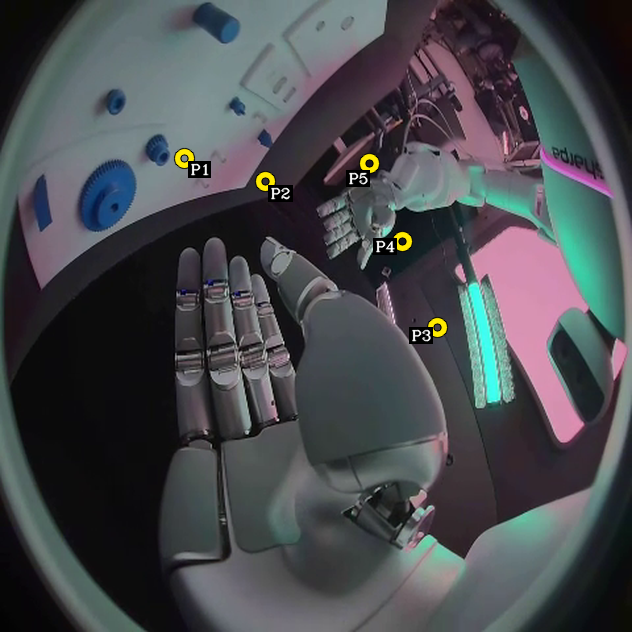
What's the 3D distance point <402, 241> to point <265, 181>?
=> 2.65 m
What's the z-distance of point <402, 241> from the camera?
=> 2.48 m
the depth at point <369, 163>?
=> 2.00 m
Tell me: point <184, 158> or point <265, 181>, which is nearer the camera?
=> point <184, 158>
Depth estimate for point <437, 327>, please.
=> 1.58 m
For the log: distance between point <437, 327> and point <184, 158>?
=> 2.06 m
